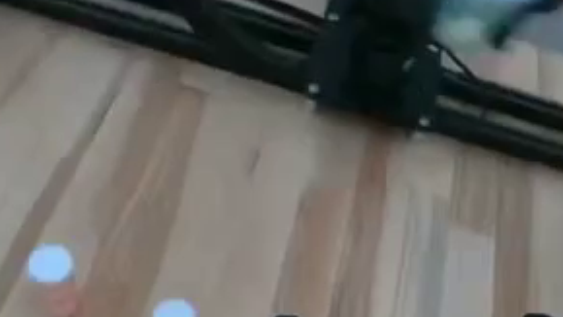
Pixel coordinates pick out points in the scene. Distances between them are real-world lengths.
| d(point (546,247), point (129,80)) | 15.9 inches. |
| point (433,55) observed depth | 23.2 inches. |
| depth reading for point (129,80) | 22.9 inches. |
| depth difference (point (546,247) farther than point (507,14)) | 14.8 inches. |
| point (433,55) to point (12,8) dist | 15.4 inches. |
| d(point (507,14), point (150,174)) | 15.5 inches. |
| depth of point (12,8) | 24.1 inches. |
